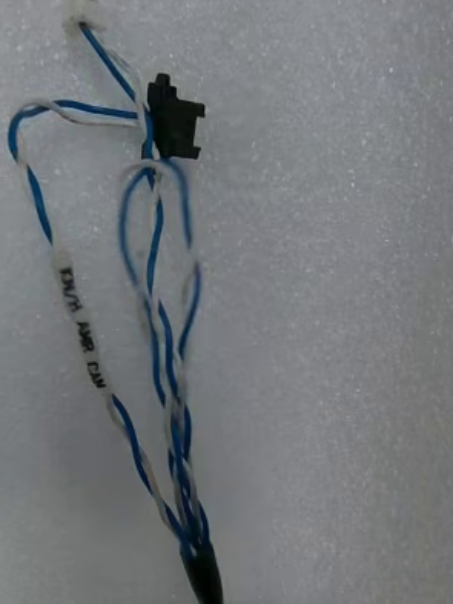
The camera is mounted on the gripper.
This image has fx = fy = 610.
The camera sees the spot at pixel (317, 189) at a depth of 11 cm.
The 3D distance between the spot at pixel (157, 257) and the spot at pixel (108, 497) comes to 5 cm.
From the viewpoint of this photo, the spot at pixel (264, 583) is 13 cm away.
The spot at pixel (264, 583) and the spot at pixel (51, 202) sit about 9 cm from each other.
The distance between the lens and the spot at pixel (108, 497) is 12 cm.
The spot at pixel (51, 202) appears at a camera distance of 11 cm.
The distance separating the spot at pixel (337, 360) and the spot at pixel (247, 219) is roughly 3 cm.
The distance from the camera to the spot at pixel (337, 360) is 12 cm.
